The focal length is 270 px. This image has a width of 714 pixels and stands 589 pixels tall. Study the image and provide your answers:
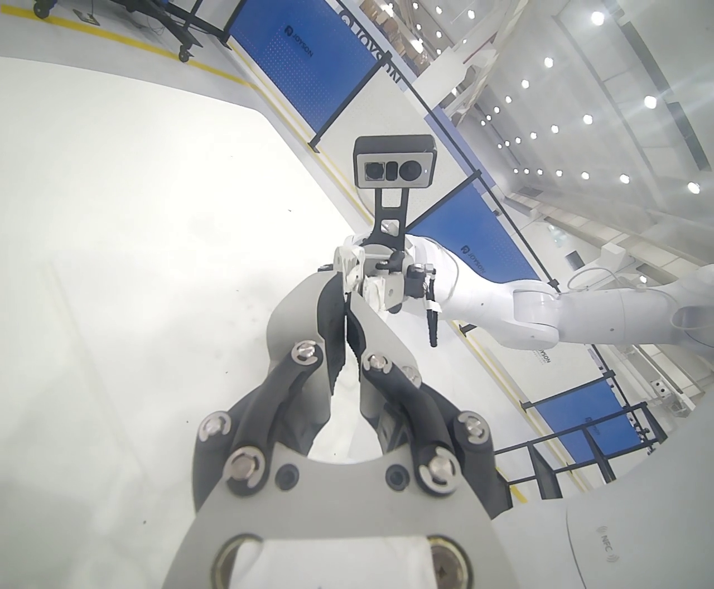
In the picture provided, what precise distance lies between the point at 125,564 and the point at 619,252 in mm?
6543

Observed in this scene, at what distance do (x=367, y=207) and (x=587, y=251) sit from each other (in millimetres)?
4724

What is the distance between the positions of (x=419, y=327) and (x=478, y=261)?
1.14 metres

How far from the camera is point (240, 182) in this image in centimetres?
45.2

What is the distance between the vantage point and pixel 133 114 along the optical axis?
1.111 feet

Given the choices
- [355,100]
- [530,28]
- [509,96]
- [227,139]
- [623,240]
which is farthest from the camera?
[509,96]

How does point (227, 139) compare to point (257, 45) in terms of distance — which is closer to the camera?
point (227, 139)

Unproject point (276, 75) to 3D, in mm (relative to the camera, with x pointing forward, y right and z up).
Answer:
(2903, -788, 2480)

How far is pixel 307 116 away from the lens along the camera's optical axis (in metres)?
2.99

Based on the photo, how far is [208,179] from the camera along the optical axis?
0.39 meters

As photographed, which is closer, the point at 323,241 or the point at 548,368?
the point at 323,241

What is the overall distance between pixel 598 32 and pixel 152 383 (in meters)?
5.83

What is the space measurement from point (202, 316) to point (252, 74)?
392.9cm

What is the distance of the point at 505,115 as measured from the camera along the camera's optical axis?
220.14 inches

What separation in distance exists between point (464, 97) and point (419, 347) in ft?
18.34

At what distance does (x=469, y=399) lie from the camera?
9.001 feet

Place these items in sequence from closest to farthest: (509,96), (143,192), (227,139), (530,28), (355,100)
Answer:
(143,192) < (227,139) < (355,100) < (530,28) < (509,96)

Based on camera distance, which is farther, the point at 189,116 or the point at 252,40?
the point at 252,40

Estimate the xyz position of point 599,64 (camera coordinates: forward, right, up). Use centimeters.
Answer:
(338.1, 366.3, 332.6)

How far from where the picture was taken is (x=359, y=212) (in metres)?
3.23

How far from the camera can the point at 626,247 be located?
4612mm

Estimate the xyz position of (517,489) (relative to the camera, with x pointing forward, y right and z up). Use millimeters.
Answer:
(2383, 1615, -1838)

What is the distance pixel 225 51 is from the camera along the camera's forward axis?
9.143ft
